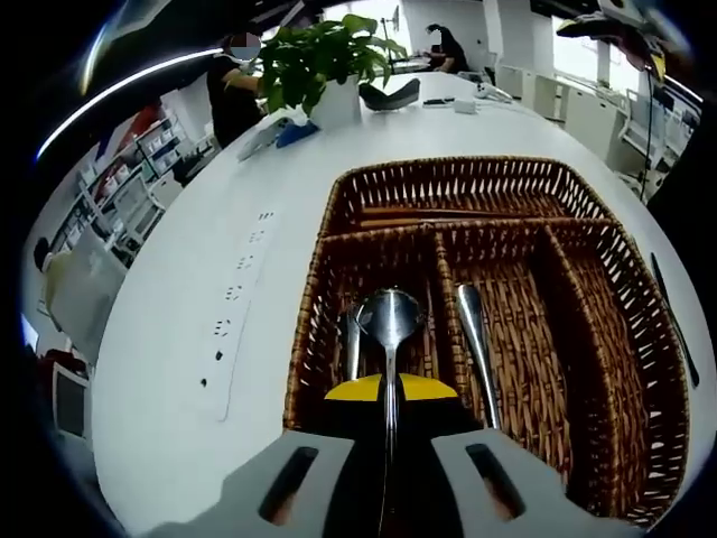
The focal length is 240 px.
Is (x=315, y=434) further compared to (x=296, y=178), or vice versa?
(x=296, y=178)

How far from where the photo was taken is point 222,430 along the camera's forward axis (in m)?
0.129

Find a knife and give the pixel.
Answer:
(679, 334)

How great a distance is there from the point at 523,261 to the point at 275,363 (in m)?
0.217

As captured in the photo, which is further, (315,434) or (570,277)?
(570,277)

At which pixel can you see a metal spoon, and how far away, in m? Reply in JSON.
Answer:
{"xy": [389, 315], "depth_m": 0.131}

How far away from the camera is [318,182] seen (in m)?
0.321

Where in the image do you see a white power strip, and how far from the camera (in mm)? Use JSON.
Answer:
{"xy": [238, 294], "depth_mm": 216}

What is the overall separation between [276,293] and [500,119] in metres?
0.561

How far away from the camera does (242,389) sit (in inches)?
5.99

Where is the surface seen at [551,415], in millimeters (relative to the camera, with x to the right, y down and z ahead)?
(109, 90, 99)

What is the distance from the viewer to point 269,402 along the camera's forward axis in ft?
0.471

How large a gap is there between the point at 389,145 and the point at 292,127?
1.043ft

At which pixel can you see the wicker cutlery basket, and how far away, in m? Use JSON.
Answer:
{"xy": [305, 337], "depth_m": 0.121}

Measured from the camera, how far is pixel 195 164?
3.572ft

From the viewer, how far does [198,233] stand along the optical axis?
0.328 m

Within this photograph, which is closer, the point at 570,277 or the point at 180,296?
the point at 570,277

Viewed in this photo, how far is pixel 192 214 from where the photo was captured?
400mm

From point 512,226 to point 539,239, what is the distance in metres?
0.030

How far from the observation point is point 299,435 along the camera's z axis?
6.0 centimetres

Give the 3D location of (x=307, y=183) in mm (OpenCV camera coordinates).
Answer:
(-112, -138, 328)
